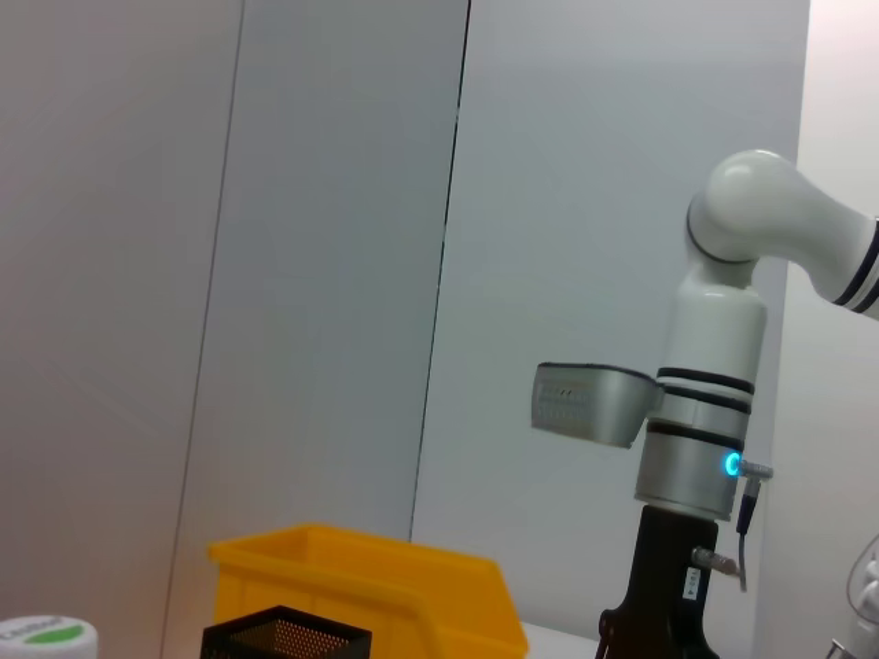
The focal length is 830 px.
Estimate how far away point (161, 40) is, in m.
0.620
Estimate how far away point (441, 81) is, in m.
1.011
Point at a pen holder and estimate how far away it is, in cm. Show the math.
Location: (283, 636)
Endpoints: (203, 632), (370, 632)
Span in pixels = 370 - 203 = 167 px
True span ≈ 9.7 cm
Distance = focal length * true span / span in pixels = 830 * 9.7 / 167 = 48.2 cm
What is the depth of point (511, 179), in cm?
102.2
